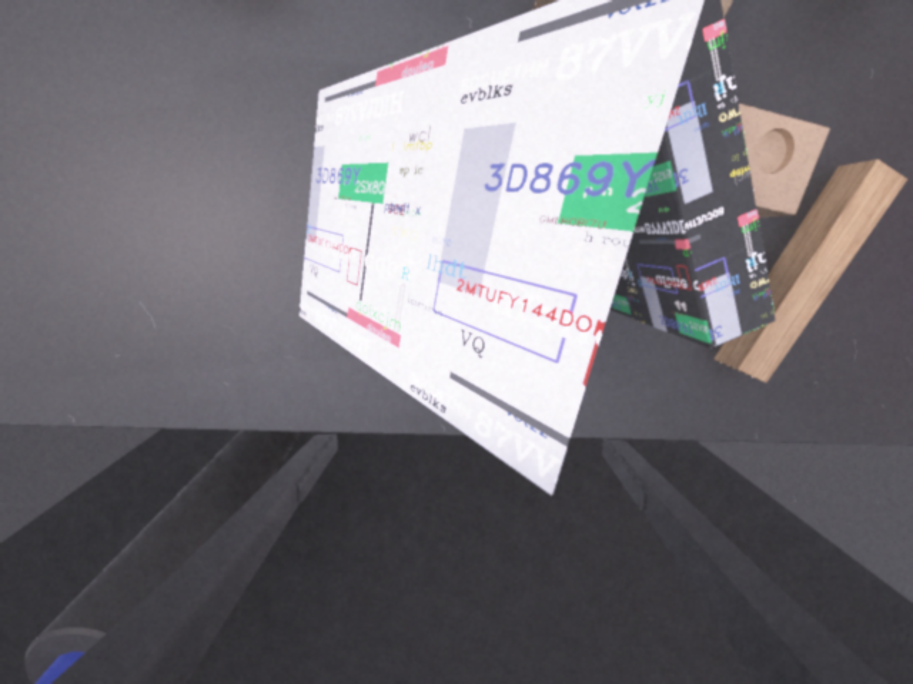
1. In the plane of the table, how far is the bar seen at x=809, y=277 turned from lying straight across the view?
65 deg
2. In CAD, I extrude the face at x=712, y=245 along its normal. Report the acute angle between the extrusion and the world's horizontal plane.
90 deg
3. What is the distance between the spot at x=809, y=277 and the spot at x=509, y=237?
26.9 centimetres
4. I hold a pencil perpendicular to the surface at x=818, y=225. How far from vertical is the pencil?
90 deg
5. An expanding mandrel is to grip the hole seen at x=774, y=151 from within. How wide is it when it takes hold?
2.3 centimetres
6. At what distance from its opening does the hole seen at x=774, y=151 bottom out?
0.5 centimetres
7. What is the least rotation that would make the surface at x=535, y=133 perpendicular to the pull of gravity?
52 deg
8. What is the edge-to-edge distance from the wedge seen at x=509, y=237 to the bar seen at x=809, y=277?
19.2 centimetres
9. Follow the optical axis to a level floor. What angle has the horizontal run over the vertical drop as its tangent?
16 deg
